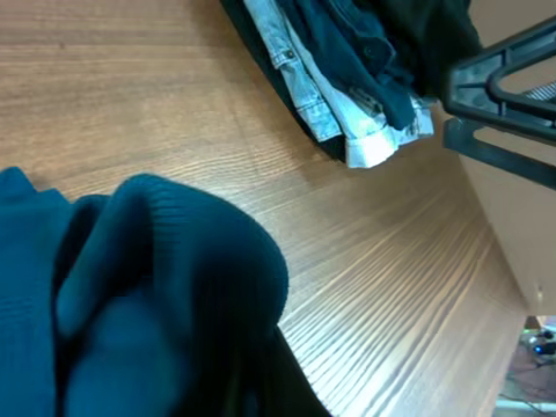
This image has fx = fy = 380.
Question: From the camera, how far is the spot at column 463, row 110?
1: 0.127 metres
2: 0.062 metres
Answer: 1: 0.127 metres

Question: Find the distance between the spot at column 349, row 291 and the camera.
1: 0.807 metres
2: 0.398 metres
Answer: 2: 0.398 metres

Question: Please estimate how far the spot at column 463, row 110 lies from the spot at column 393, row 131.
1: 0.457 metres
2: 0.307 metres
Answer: 2: 0.307 metres

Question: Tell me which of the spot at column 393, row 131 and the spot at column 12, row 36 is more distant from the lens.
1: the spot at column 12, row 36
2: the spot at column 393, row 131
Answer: 2: the spot at column 393, row 131

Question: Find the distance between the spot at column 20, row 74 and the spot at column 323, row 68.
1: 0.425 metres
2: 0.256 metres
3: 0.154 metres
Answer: 2: 0.256 metres

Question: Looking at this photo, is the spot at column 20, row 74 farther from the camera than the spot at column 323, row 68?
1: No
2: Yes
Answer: 1: No

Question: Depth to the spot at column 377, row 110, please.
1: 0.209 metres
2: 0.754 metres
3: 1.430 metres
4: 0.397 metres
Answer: 4: 0.397 metres

